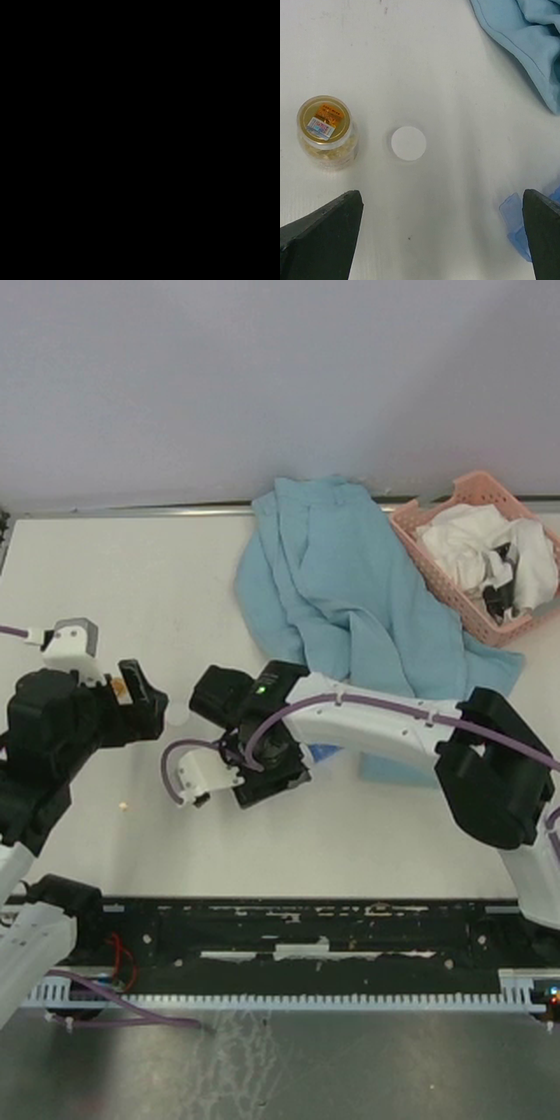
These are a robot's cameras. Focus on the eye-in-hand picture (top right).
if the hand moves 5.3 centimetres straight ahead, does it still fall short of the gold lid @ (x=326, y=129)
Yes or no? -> Yes.
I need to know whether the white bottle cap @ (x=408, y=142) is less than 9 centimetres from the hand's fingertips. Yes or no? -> No.
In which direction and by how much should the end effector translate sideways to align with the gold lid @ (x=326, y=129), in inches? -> Left 3.4 inches.
